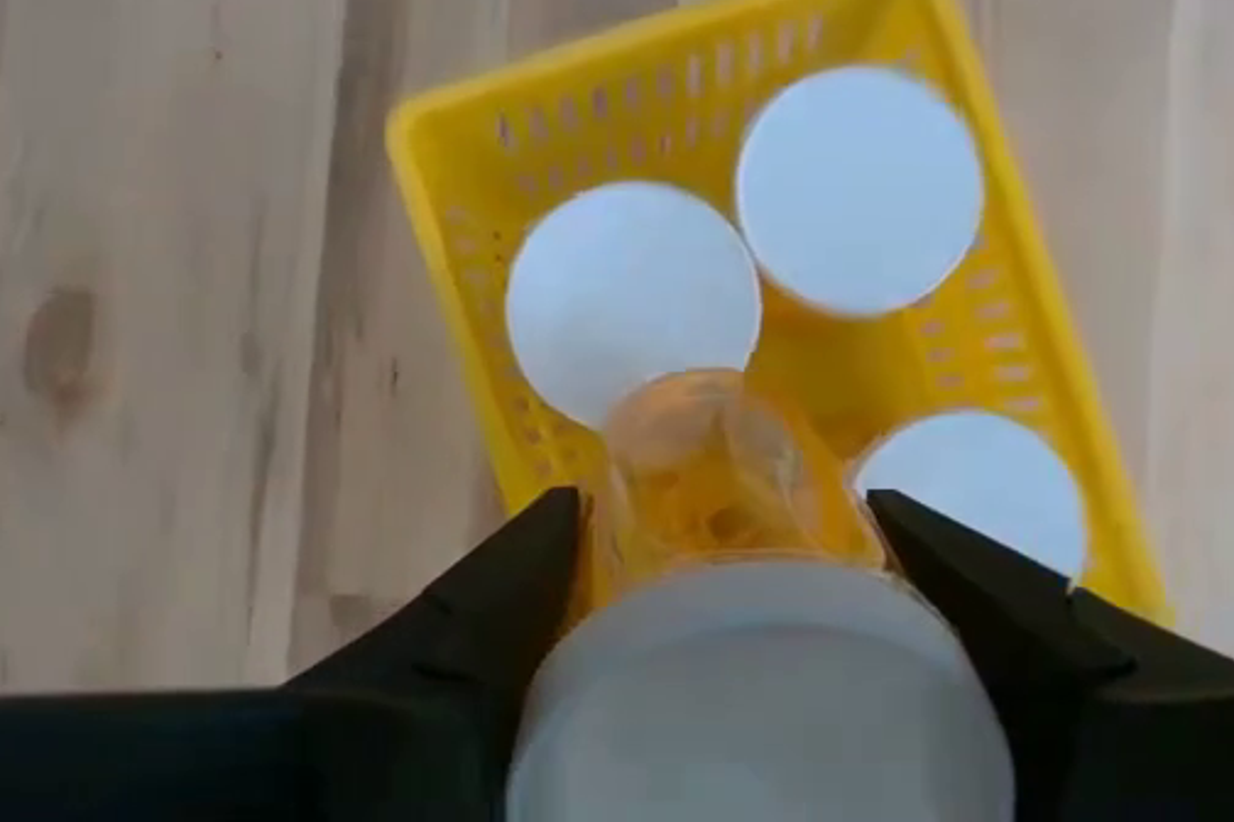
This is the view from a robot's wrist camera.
Would a small pan to the right move the white cap at x=860, y=174 closer to the edge of the picture? -> No
From the viewpoint of someone looking out from the camera, is the white cap at x=860, y=174 on their left or right? -> Right
